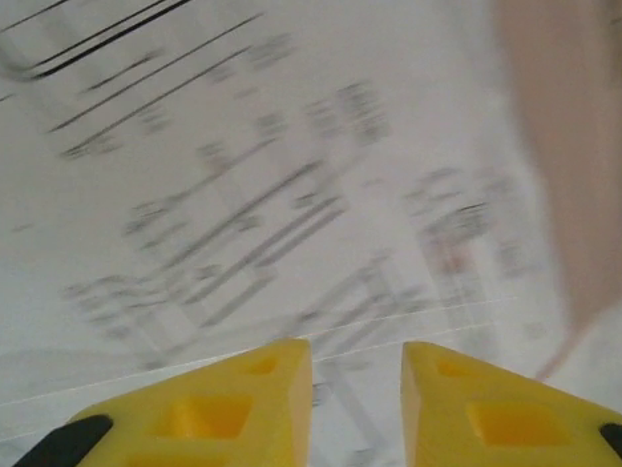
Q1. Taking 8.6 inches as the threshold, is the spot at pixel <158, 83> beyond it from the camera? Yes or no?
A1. no

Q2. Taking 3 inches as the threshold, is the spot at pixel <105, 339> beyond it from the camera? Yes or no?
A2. yes

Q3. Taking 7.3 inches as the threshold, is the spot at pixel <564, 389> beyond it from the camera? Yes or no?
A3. yes

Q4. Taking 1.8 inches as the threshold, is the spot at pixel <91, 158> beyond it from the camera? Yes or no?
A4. yes

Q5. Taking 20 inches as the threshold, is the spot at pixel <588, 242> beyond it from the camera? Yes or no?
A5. no

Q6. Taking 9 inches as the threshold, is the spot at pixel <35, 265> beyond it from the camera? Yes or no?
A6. no

